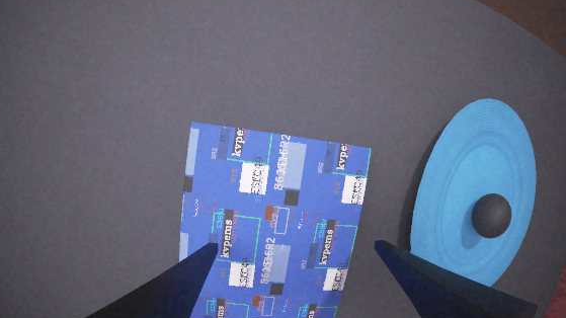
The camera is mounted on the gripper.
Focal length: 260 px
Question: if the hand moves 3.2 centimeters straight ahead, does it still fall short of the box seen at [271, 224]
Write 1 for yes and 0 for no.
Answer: 0

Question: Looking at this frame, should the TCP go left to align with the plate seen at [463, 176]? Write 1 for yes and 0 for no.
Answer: 0

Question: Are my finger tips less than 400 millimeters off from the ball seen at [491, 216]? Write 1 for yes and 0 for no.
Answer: 1

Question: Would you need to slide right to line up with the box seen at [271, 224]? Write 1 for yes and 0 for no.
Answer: 0

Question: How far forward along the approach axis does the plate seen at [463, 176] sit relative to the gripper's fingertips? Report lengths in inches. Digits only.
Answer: 2.4

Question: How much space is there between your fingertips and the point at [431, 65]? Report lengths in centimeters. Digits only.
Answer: 17.3

